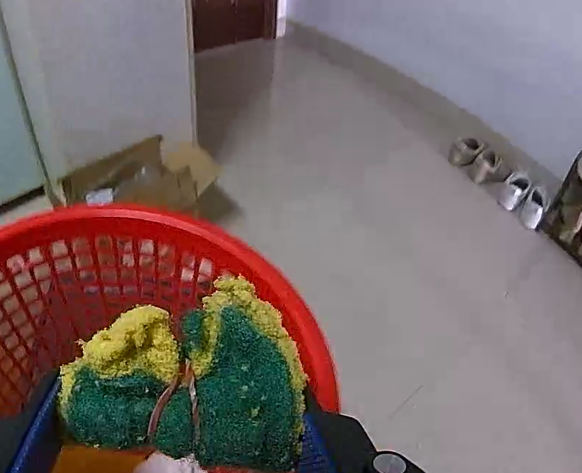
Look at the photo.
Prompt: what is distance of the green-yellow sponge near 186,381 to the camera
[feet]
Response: Roughly 0.3 feet

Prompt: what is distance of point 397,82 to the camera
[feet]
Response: Roughly 5.9 feet

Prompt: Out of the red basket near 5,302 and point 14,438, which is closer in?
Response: Point 14,438

